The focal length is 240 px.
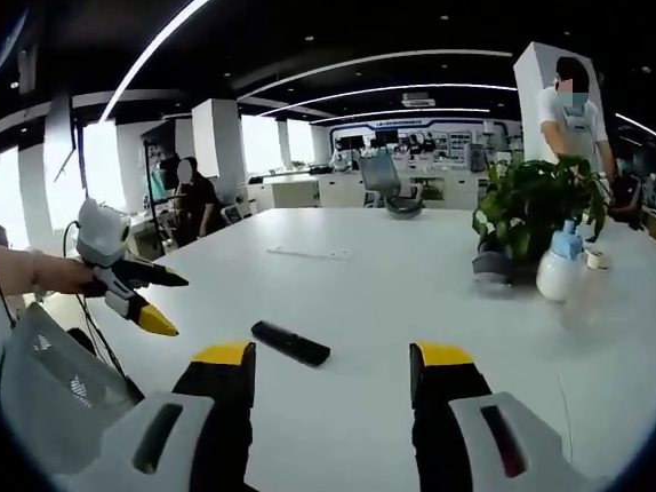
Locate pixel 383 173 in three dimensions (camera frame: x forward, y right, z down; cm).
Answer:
(246.6, 59.6, -78.0)

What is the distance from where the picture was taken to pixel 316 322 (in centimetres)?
42.7

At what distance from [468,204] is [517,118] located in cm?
473.4

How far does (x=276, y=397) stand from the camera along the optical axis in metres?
0.274

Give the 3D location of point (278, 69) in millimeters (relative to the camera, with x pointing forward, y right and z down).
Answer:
(3333, -893, -3085)

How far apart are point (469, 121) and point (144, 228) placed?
6936 mm

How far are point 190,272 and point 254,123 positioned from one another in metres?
5.579

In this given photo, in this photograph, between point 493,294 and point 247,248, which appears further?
point 247,248

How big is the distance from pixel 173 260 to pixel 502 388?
40.59 inches

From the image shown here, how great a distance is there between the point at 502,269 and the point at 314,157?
5.778 m

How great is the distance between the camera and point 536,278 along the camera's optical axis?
373mm

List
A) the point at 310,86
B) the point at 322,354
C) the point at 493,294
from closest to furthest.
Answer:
the point at 322,354 < the point at 493,294 < the point at 310,86

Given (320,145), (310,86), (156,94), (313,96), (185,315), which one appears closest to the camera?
(185,315)

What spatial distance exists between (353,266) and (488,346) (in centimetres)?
39.6

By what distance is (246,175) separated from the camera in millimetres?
4710

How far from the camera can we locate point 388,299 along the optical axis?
46.8cm

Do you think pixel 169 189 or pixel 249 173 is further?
pixel 249 173

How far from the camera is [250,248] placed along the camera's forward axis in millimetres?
834

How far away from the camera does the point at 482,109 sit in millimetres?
4509

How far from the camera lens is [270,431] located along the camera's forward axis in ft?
0.726

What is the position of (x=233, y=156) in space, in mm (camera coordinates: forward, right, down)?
(4392, -1926, -1805)

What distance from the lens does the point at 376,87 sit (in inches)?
172.96

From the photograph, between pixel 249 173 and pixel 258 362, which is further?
pixel 249 173
